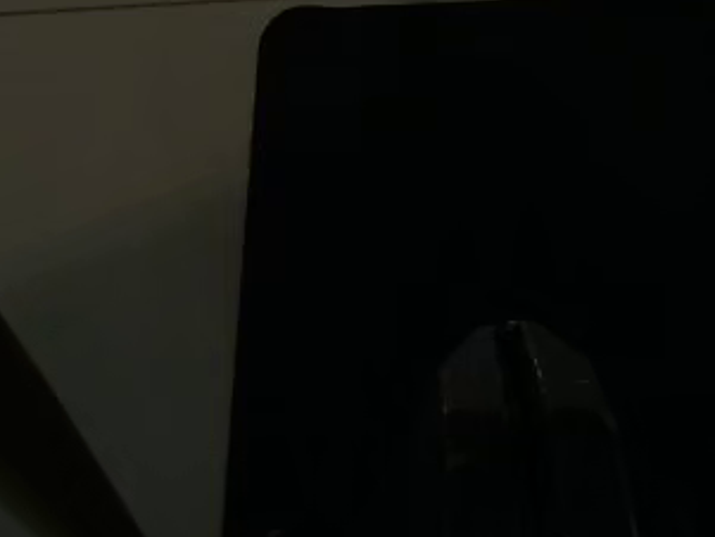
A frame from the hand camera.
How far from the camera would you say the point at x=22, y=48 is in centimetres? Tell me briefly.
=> The point at x=22, y=48 appears at a camera distance of 97.4cm.
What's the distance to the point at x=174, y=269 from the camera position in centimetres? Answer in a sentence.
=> The picture puts the point at x=174, y=269 at a depth of 85.1cm.
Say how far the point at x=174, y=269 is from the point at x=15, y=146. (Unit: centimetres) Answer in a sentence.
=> The estimated distance from the point at x=15, y=146 to the point at x=174, y=269 is 21.3cm.
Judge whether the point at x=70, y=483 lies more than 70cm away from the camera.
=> nope
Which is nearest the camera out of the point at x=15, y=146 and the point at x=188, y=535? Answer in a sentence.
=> Between the point at x=15, y=146 and the point at x=188, y=535, the one that comes first in depth is the point at x=188, y=535.
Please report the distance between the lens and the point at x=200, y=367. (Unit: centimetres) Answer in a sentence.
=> From where the picture was taken, the point at x=200, y=367 is about 81.4cm away.
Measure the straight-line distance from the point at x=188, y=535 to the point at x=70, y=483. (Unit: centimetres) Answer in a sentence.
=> Going straight from the point at x=188, y=535 to the point at x=70, y=483 covers 33.8cm.
